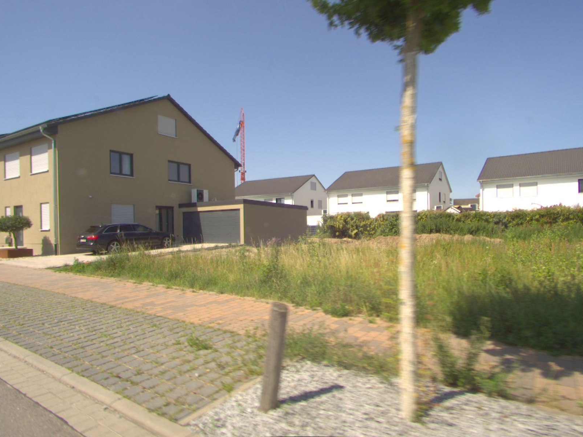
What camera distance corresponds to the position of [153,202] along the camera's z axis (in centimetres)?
2236

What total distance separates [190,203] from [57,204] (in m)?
7.39

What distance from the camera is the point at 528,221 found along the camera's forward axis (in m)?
26.0

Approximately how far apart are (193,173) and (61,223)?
9.08m

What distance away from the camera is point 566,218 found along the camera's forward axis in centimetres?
2451

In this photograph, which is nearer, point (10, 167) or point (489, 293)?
point (489, 293)

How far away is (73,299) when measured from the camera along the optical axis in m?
7.41

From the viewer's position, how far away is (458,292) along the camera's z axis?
6019 mm

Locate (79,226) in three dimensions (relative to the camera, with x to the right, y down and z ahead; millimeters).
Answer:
(-10831, 411, 18687)

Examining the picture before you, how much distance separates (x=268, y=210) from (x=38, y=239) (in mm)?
12491

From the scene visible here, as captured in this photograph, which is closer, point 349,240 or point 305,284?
point 305,284

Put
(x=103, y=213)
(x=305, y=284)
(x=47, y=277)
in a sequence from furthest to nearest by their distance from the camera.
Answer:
(x=103, y=213), (x=47, y=277), (x=305, y=284)

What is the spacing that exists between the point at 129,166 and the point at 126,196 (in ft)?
6.20

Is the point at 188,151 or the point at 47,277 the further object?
the point at 188,151

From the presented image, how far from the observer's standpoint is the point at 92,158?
1930 centimetres

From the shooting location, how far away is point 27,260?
609 inches

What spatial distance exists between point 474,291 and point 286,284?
3.44m

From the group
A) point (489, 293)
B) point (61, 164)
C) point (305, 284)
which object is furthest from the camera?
point (61, 164)

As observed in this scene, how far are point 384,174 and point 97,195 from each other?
1525 inches

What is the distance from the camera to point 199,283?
8.30 meters

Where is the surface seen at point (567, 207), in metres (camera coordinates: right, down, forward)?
(21.85, -0.83, 27.68)

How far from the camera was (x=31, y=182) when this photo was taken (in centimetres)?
1956

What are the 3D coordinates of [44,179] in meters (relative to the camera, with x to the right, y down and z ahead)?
(-12.62, -1.92, 18.77)
